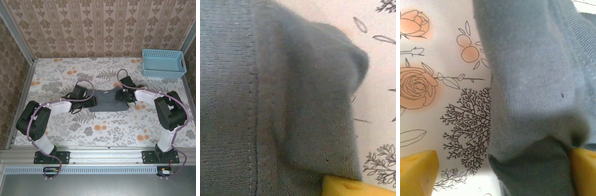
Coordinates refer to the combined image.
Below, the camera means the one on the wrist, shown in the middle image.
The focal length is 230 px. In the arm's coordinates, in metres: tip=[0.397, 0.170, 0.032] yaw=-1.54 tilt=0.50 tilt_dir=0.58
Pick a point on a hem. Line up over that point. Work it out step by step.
Hem: at (211, 106)
Where the gripper would land: (268, 186)
Error right in the image ≈ -0.009 m
Error up in the image ≈ 0.034 m
Image right, in the arm's axes = (cos(yaw), sin(yaw)) = (cos(-1.54), sin(-1.54)) = (0.031, -1.000)
Image up, in the arm's axes = (-sin(yaw), cos(yaw)) = (1.000, 0.031)
Move = error right × image right + error up × image up = -0.009 × (0.031, -1.000) + 0.034 × (1.000, 0.031) = (0.034, 0.010) m
New position = tip + move = (0.397, 0.170) + (0.034, 0.010) = (0.431, 0.180) m
Length of the move = √(0.034² + 0.010²) = 0.035 m
Lined up before moving (within 0.02 m)? 0.035 ≥ 0.02, so no
